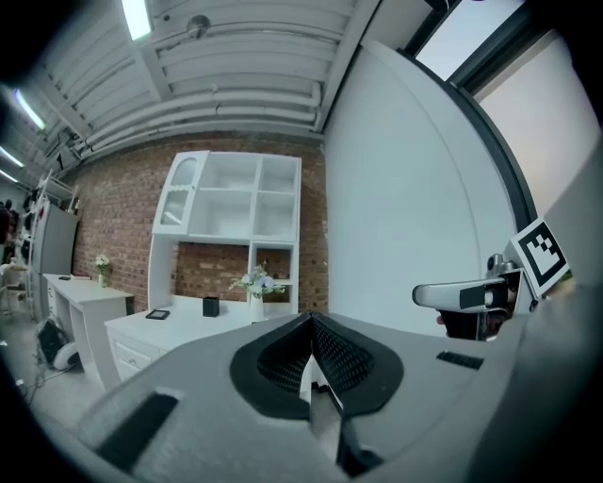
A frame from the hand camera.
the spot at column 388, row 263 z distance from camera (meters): 0.545
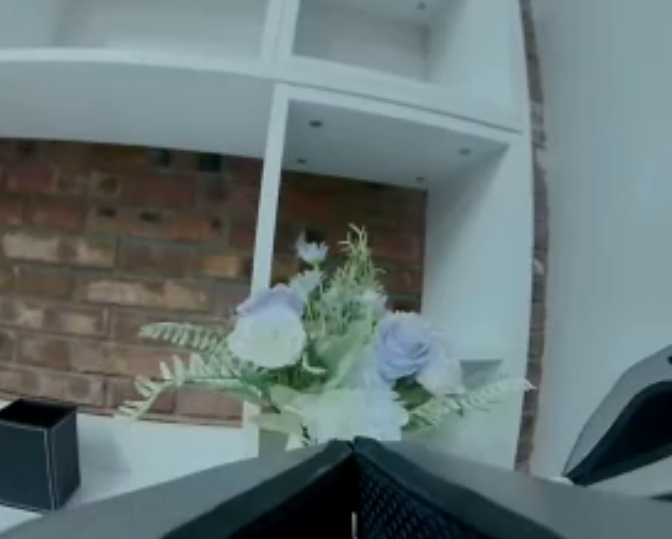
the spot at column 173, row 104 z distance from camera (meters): 0.381
